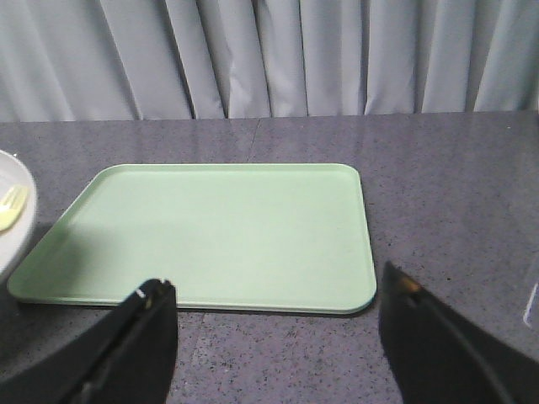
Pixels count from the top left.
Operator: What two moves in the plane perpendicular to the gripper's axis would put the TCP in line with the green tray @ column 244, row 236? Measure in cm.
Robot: You'd move 3cm left and 15cm down.
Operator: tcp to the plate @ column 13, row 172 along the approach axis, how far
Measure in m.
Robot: Close to 0.30m.
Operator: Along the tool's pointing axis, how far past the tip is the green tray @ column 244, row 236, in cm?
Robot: Around 33cm to go.
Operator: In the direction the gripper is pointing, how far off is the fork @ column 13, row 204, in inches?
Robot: 11in or so.
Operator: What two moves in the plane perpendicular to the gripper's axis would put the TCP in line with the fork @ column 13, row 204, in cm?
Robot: The gripper should go 25cm left and 8cm down.
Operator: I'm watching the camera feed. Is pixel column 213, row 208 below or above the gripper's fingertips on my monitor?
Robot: In the frame, pixel column 213, row 208 is above the gripper's fingertips.
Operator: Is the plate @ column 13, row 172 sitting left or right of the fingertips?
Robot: left
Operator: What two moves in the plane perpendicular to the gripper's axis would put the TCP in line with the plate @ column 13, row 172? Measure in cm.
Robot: The gripper should go 26cm left and 6cm down.
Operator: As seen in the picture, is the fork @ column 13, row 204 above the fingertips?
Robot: Yes.
